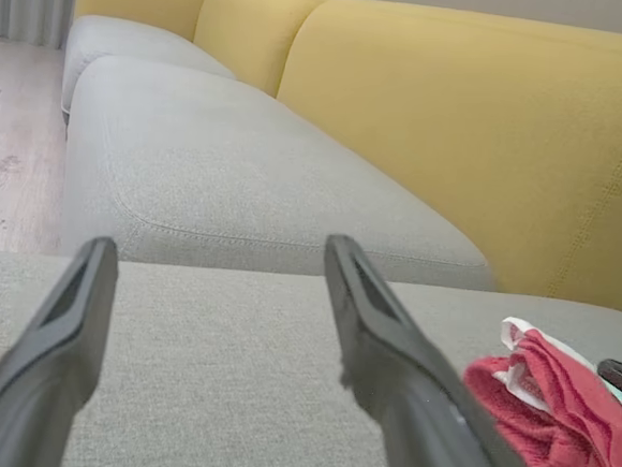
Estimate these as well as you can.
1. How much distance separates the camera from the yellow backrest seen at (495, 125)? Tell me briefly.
Approximately 88.4 cm.
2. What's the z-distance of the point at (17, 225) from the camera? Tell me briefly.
The camera is 104.6 cm from the point at (17, 225).
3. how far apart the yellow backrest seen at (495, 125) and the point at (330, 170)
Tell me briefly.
Approximately 27.6 cm.
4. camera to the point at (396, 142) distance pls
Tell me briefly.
Looks like 109.3 cm.
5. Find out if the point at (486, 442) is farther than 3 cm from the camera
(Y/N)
Y
